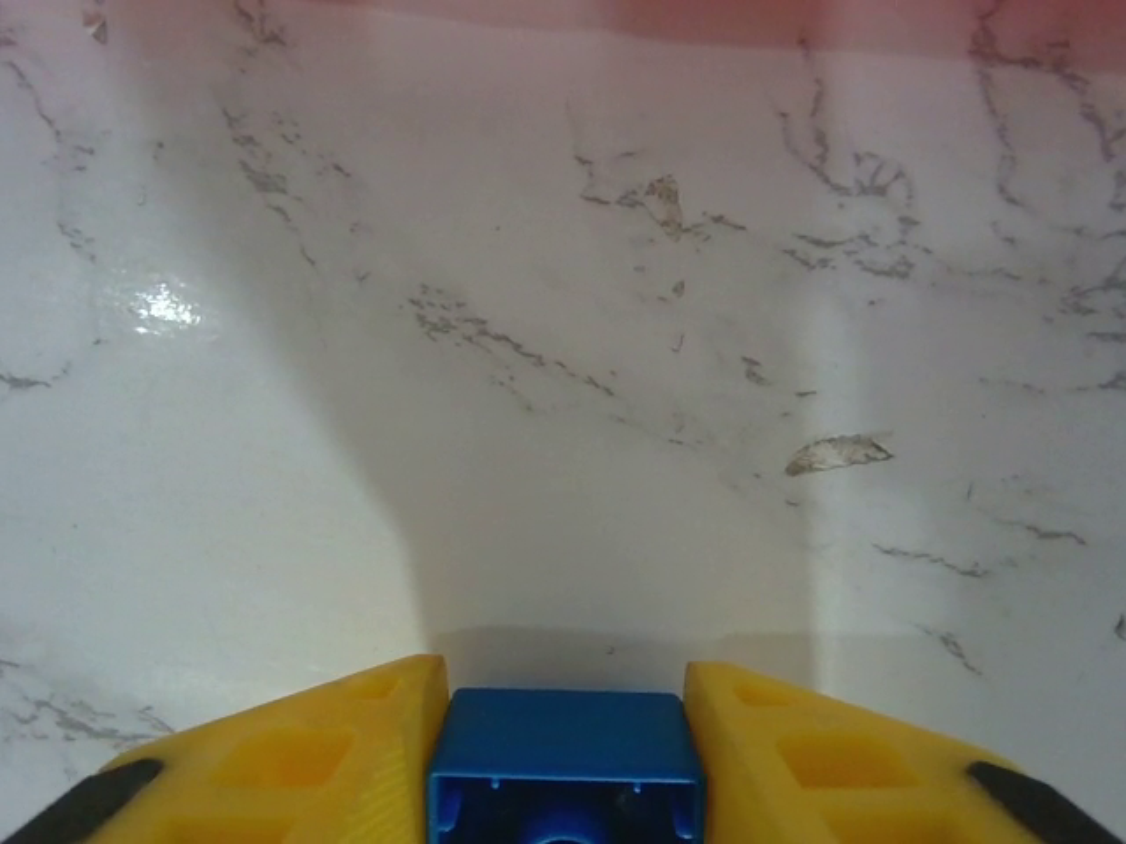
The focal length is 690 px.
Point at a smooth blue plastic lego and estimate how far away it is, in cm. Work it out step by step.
Position in the image: (530, 765)
Opposite edges: (430, 766), (701, 766)
Apparent span = 701 - 430 = 271 px
True span ≈ 3.1 cm
Depth = focal length × true span / apparent span = 690 × 3.1 / 271 = 7.9 cm
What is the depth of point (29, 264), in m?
0.096
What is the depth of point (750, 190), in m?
0.093
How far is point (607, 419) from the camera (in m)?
0.097
